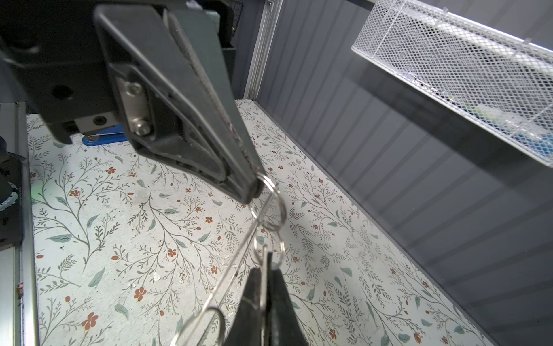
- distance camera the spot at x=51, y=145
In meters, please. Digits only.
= 0.452
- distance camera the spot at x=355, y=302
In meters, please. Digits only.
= 0.420
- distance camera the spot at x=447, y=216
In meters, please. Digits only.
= 0.492
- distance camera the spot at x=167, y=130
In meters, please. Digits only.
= 0.105
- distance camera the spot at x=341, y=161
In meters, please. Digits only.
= 0.686
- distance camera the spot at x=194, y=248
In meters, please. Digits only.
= 0.396
